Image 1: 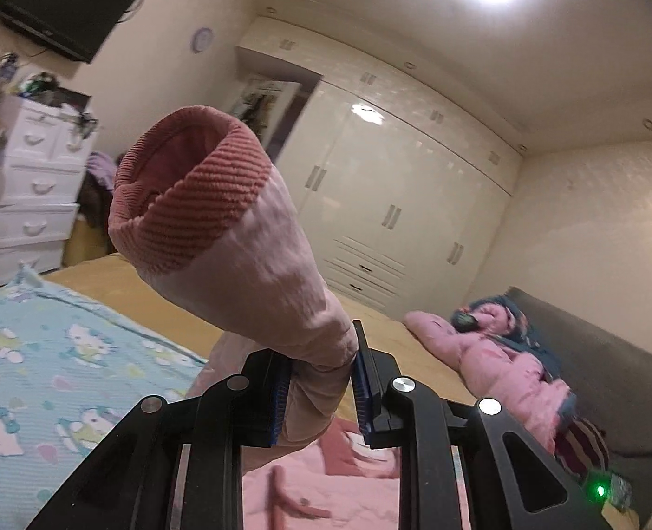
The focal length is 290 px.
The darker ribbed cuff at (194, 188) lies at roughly 0.05 m from the camera.
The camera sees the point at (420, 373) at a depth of 1.11 m.
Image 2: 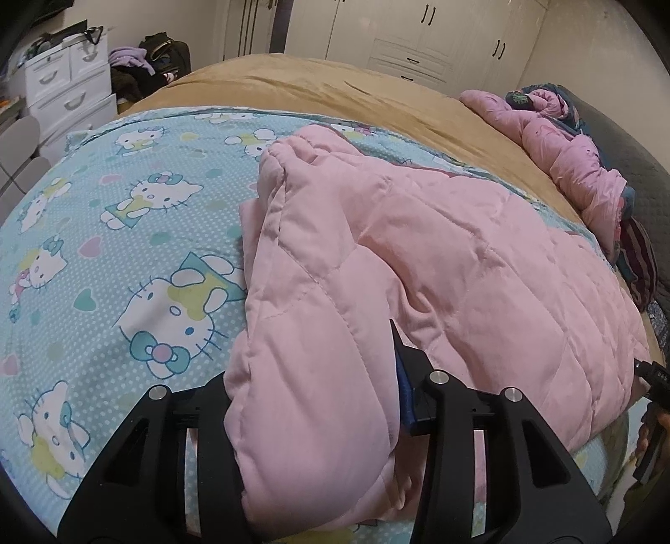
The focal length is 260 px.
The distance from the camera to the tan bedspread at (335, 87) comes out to 0.69 m.
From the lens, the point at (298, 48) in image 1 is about 2.27 m away.
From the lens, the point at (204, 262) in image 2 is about 0.20 m away.
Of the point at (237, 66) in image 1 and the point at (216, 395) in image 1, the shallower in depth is the point at (216, 395) in image 1.
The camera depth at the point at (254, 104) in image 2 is 0.46 m.
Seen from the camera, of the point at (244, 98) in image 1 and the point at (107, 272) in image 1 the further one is the point at (244, 98) in image 1.
